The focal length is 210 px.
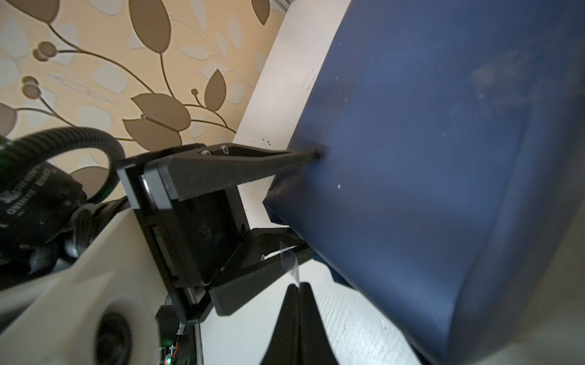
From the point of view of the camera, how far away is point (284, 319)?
73 mm

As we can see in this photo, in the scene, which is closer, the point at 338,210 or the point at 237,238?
the point at 338,210

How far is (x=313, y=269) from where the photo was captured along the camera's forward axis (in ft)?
0.638

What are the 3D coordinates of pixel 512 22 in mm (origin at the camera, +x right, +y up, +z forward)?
(70, 48, 67)

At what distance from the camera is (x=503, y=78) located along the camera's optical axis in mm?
63

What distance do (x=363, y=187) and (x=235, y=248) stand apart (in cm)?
10.7

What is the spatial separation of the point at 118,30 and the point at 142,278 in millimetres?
631

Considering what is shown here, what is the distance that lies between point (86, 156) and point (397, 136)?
0.701m

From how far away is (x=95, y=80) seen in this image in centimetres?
48.0

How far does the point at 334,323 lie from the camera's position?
0.160m

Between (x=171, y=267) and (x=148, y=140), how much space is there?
22.70 inches

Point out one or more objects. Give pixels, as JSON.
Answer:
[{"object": "clear tape strip", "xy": [289, 259]}]

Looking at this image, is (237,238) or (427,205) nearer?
(427,205)

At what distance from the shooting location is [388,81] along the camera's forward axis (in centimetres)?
10.2

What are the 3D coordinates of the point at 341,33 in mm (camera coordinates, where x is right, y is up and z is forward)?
(31, 100, 151)

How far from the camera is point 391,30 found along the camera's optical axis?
11.3 centimetres

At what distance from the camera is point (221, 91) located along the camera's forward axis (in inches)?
24.20

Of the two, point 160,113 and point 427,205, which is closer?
point 427,205
